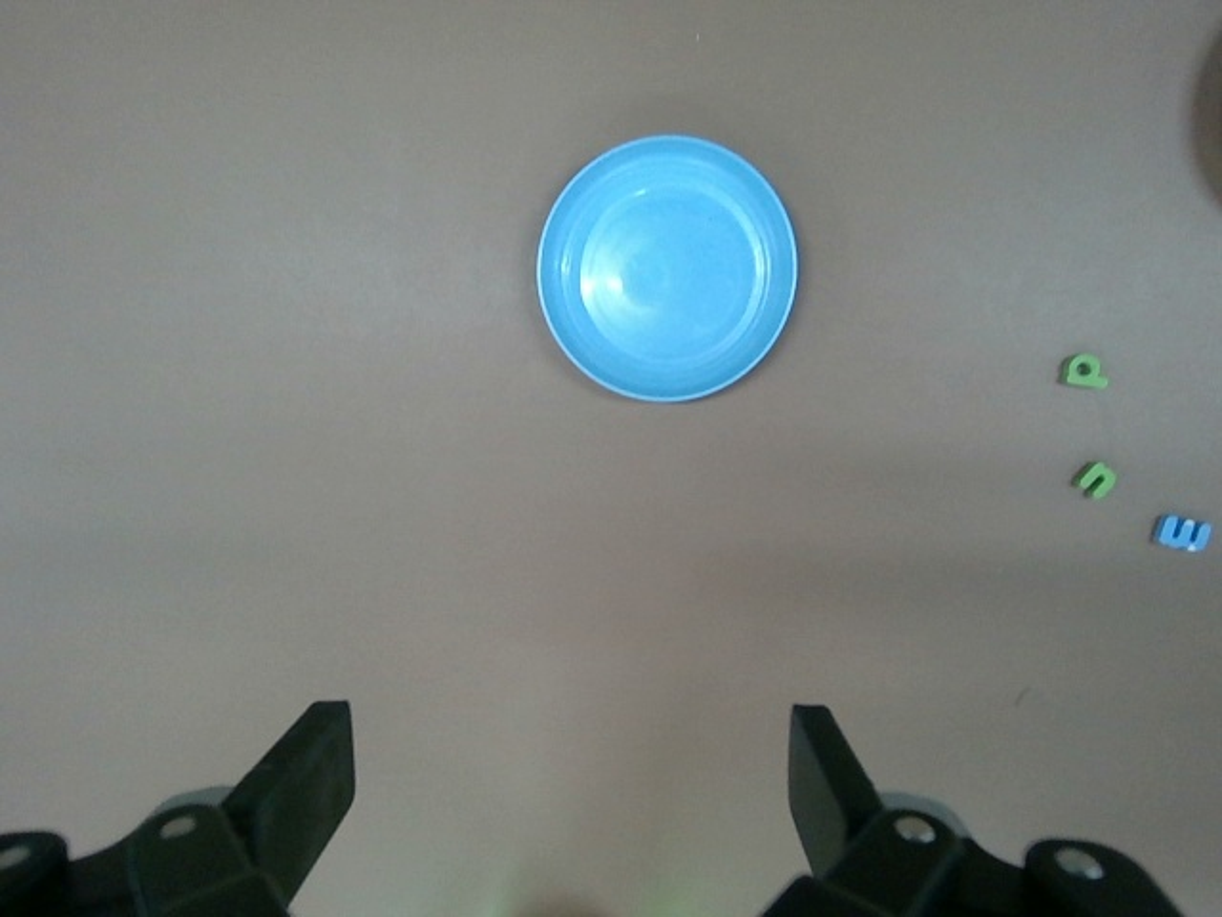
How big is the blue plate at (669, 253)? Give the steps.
Physical size ≈ 20.1 cm
Edges: (666, 136), (666, 400)
Size in pixels = 400 - 136 = 264 px
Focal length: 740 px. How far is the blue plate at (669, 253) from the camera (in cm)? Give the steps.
Distance = focal length · physical size / size in pixels = 740 · 20.1 / 264 = 56.3 cm
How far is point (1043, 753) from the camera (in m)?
0.635
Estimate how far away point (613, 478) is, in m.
0.622
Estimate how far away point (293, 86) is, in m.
0.591
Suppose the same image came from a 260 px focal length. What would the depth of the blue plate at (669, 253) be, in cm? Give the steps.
Distance = focal length · physical size / size in pixels = 260 · 20.1 / 264 = 19.8 cm
